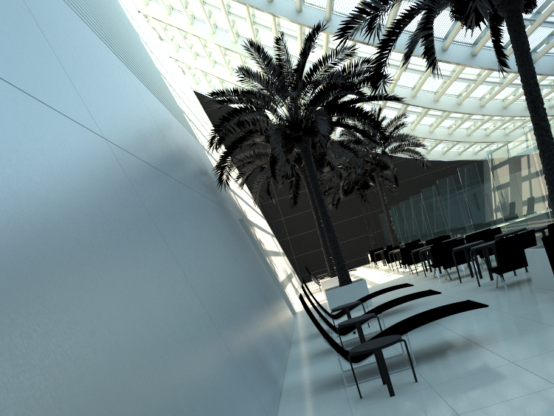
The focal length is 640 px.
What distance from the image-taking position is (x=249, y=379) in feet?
21.3

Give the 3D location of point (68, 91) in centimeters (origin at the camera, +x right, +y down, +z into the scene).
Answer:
(-187, -101, 622)

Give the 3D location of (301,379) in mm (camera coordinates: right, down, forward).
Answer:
(322, 2290, 8471)

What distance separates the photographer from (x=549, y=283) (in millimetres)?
9521

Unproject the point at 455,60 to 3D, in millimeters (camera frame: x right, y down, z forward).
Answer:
(5740, -4627, 21836)

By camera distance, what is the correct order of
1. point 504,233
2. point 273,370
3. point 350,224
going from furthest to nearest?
point 350,224 → point 504,233 → point 273,370

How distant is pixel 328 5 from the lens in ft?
68.3

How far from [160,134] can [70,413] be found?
9.07 metres

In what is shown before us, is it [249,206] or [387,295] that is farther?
[249,206]

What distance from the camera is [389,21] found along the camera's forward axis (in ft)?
67.8

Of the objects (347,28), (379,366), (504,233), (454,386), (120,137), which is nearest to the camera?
(454,386)

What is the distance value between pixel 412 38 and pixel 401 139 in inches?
729

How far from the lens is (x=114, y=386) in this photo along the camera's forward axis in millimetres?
3120

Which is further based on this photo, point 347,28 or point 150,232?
point 347,28

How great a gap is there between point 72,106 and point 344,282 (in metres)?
10.5

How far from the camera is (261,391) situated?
6.72 metres

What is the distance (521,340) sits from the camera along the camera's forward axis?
6.83 m

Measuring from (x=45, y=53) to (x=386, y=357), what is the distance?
203 inches

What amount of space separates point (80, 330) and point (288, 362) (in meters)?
7.50

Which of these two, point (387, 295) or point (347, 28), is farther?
point (387, 295)

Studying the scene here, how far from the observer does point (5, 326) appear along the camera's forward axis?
2.50 metres

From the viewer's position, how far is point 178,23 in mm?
28593

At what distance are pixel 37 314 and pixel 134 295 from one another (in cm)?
156
